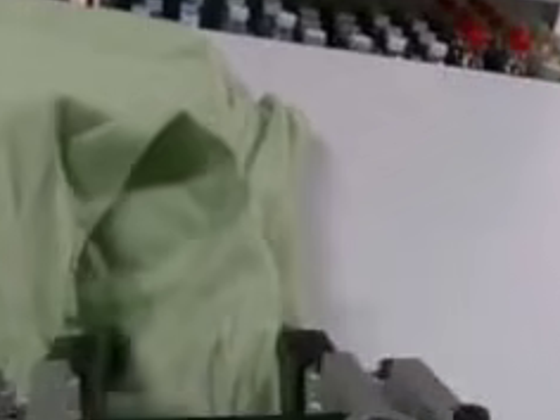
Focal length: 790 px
**Question:** Find the distance between the spot at column 485, row 288 and the camera. I need it in mm. A rough figure will do. Tell me briefly.
**Answer:** About 298 mm.

**Question:** Out of the spot at column 527, row 304 and the spot at column 499, row 129, which one is the farther away? Tell me briefly.
**Answer:** Probably the spot at column 499, row 129.

**Question:** Compute the depth of the spot at column 497, row 157 in camera coordinates. I need it in mm. A rough figure will do. Tell me briefly.
**Answer:** About 414 mm from the camera.

**Question:** Depth estimate for the spot at column 124, row 262, please. I need it in mm. A rough figure will do. Answer in a sentence.
**Answer:** Its depth is about 264 mm.

**Question:** Which sits further from the lens, the spot at column 350, row 143 or the spot at column 501, row 418? Answer in a sentence.
**Answer:** It's the spot at column 350, row 143.

**Question:** How far is the spot at column 497, row 157 from the spot at column 499, row 129 in mm? A rough figure will do. Answer in a sentence.
**Answer:** The distance is about 42 mm.

**Question:** Now find how far the spot at column 350, row 143 is from the spot at column 124, row 262. I need it in mm. A rough figure will do. Tell me briefly.
**Answer:** roughly 163 mm

